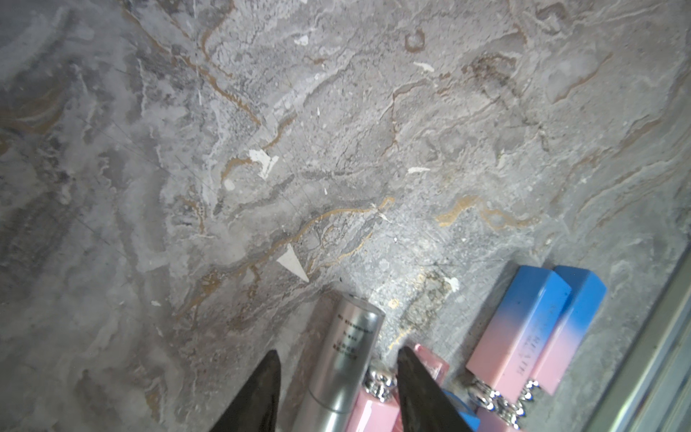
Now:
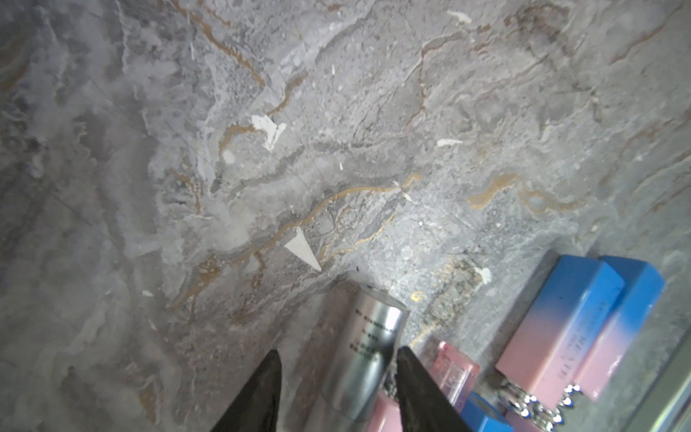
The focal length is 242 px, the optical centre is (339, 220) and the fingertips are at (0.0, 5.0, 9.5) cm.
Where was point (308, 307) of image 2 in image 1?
[297, 314]
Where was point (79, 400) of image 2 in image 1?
[92, 401]
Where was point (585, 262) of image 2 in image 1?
[538, 271]
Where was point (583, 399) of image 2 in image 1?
[544, 394]
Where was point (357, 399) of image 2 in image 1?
[341, 394]
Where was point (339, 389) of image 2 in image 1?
[325, 386]
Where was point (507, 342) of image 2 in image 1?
[475, 343]
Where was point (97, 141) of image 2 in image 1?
[117, 173]
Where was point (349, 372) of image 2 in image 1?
[333, 371]
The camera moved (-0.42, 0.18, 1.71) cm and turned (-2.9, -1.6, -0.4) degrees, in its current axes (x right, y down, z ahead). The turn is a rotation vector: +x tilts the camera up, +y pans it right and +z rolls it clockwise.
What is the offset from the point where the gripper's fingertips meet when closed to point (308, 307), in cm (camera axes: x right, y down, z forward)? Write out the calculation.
Same point in image 1: (297, 314)
Lens distortion: small
Corrected for the turn = (297, 314) rotated by (2.9, 1.6, 0.4) degrees = (304, 300)
Parallax in y = 300 - 307 = -7 px, too small to triangulate
Estimated depth: about 10.5 cm
Right of the camera: about -1.3 cm
Down from the camera: about 3.5 cm
Offset = (right, down, depth) - fingertips = (-1.3, 3.5, 10.5) - (0.0, 5.0, 9.5) = (-1.3, -1.5, 1.0) cm
Between the fingers? no
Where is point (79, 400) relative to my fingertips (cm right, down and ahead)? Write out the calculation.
Same point in image 1: (92, 401)
Lens distortion: small
Corrected for the turn = (92, 401) rotated by (2.9, 1.6, 0.4) degrees = (112, 377)
Parallax in x = 112 - 79 = 33 px
Pixels from centre = 112 - 339 = -227 px
Depth = (focal length * move right - pixels from centre * move ahead) / parallax = (242 * (-0.42) - (-227) * 1.71) / 33 = (-101.64 - (-388.17)) / 33 = 286.53 / 33 = 8.7 cm
Right of the camera: about -9.3 cm
Down from the camera: about 6.1 cm
Offset = (right, down, depth) - fingertips = (-9.3, 6.1, 8.7) - (0.0, 5.0, 9.5) = (-9.3, 1.1, -0.8) cm
Between the fingers? no
